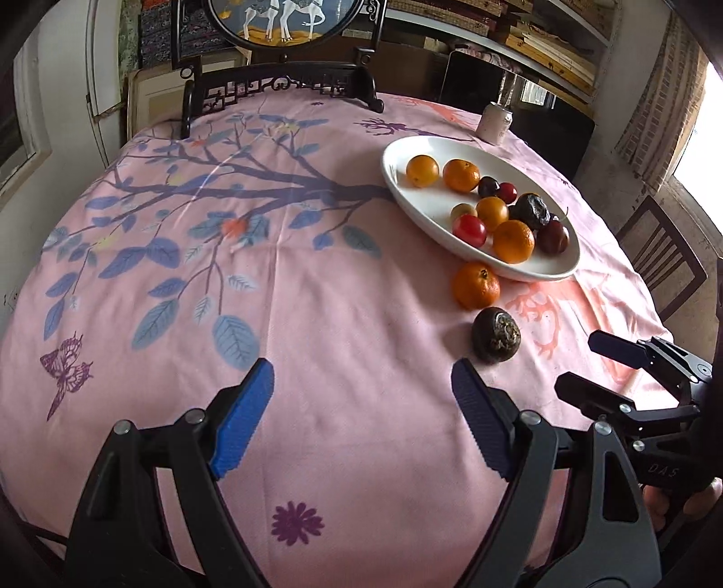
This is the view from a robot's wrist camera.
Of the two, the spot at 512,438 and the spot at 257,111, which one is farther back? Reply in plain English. The spot at 257,111 is deeper.
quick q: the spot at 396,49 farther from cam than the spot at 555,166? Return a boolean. False
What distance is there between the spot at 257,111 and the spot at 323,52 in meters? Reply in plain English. About 0.807m, straight-line.
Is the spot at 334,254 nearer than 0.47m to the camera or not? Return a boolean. True
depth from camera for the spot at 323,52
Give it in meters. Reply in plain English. It's 0.849m away.
